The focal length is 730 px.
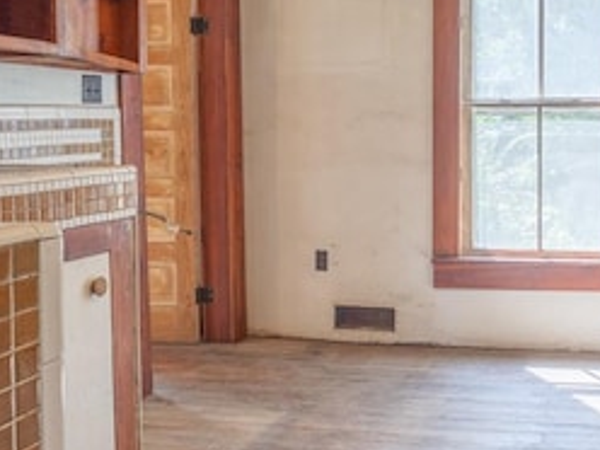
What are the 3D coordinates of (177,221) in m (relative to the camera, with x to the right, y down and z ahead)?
(-0.61, -0.03, 4.15)

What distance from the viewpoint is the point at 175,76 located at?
404 cm

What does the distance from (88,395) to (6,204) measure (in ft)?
1.99

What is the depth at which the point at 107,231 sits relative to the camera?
2.30 meters

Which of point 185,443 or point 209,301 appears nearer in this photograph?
point 185,443

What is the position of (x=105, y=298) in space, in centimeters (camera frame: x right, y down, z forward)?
(-53, 20, 230)

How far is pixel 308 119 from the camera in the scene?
4.01 metres

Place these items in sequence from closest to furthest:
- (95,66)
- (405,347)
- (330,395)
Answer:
(95,66) < (330,395) < (405,347)

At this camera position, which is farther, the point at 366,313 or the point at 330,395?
the point at 366,313

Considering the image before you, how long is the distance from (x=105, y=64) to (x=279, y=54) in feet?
4.82

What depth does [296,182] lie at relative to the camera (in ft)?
13.4

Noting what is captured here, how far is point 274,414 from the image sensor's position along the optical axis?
10.3 feet

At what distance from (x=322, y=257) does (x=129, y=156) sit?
126 centimetres

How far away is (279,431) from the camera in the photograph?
9.75 feet

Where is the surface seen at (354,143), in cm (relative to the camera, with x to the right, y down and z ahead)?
(30, -44, 392)

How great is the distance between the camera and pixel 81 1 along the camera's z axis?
2580 millimetres

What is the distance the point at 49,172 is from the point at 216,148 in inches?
76.1

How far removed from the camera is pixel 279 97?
4.05m

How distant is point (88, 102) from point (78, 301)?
3.42ft

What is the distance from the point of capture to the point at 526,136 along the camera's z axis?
3.59 metres

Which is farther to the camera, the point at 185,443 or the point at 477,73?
the point at 477,73

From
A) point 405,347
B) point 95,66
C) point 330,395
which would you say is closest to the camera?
point 95,66

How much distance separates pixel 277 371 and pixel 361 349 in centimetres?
49
